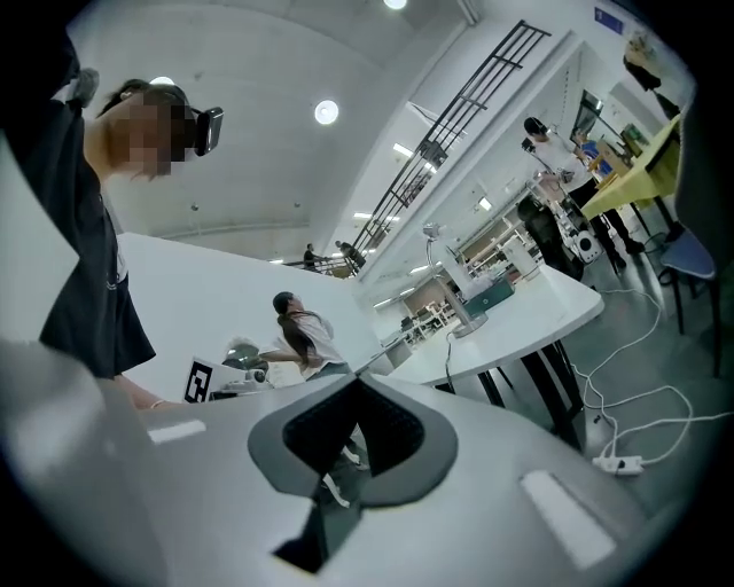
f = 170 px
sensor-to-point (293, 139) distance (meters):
3.41
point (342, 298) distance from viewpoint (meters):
2.64
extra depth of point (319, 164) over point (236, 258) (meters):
2.28
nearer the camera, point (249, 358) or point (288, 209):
point (249, 358)
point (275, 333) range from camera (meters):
1.84
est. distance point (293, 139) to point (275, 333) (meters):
4.64
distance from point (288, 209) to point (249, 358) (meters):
5.08
